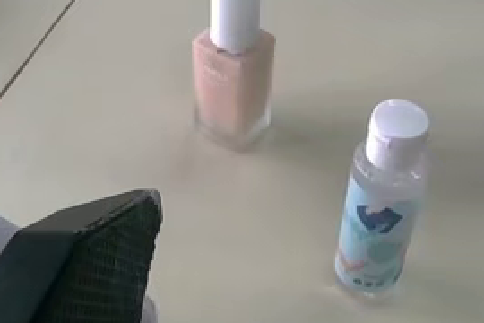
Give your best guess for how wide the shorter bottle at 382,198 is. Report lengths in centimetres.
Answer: 3 centimetres
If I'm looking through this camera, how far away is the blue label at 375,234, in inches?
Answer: 12 inches
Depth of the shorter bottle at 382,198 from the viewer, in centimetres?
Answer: 29 centimetres
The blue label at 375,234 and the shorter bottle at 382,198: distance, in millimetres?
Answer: 21 millimetres
